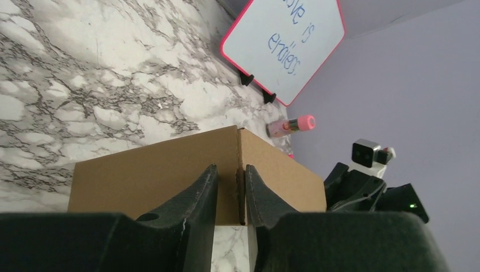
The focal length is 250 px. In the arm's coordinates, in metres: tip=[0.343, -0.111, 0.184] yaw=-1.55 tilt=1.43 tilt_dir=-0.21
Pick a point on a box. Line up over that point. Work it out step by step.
Box: pixel (127, 181)
Going straight down, the gripper lands at: (230, 169)
Gap right in the picture ≈ -0.007 m
Gap up in the picture ≈ 0.002 m
Picture right, in the arm's axes = (cos(yaw), sin(yaw)) = (cos(-1.55), sin(-1.55)) = (0.021, -1.000)
Picture up, in the arm's axes = (-sin(yaw), cos(yaw)) = (1.000, 0.021)
Move = gap right · picture right + gap up · picture up = -0.007 · (0.021, -1.000) + 0.002 · (1.000, 0.021) = (0.002, 0.007) m
New position = tip + move = (0.343, -0.111) + (0.002, 0.007) = (0.345, -0.104) m
Distance to move = √(0.002² + 0.007²) = 0.007 m
Lined up before moving (within 0.02 m)? 0.007 < 0.02, so yes
